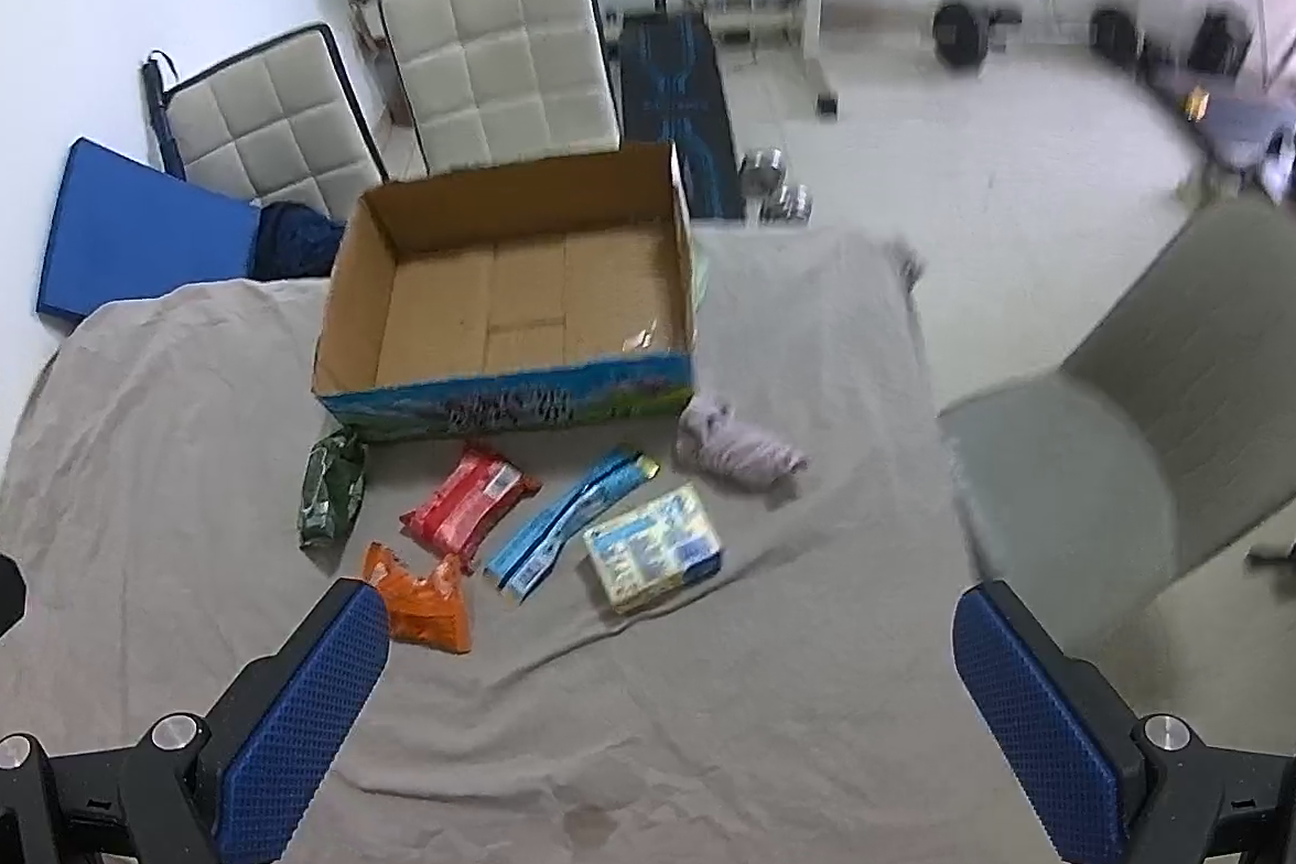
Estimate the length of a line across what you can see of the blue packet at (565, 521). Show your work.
Actual size ≈ 17.0 cm
Edge pixels: (498, 585), (641, 451)
Size in pixels = √((641 - 498)² + (585 - 451)²) = 196 px
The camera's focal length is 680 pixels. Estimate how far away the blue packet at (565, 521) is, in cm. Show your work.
Depth = focal length · actual size / size in pixels = 680 · 17.0 / 196 = 59.0 cm
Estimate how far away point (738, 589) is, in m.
0.53
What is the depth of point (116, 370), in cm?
68.2
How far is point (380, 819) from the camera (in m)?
0.44
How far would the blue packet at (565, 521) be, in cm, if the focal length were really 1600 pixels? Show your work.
Depth = focal length · actual size / size in pixels = 1600 · 17.0 / 196 = 138.8 cm
